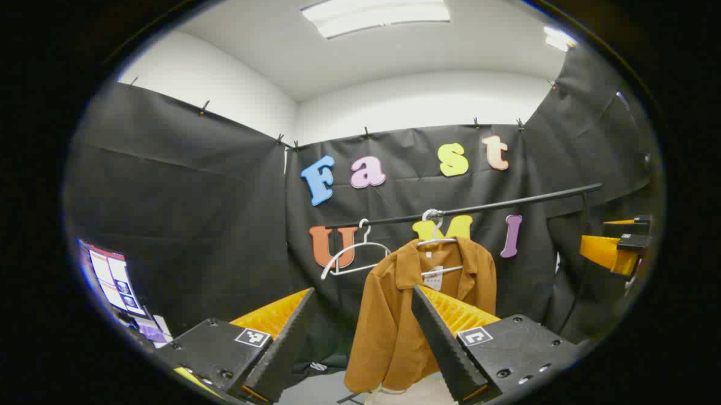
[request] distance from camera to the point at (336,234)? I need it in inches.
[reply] 43.5 inches.
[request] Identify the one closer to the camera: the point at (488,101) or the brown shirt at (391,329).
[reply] The brown shirt at (391,329).
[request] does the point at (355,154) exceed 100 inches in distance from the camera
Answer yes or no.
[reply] No.
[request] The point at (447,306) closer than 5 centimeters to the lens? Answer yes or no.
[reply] No.
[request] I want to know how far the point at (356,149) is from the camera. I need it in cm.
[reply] 120.3 centimeters.
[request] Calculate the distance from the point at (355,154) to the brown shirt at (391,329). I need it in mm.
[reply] 1071 millimeters.
